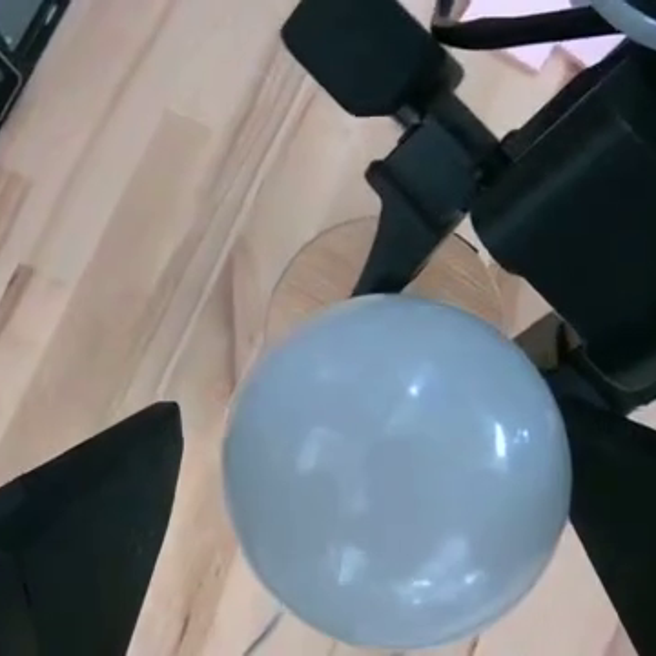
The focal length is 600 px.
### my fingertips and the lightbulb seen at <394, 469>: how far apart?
1.8 cm.

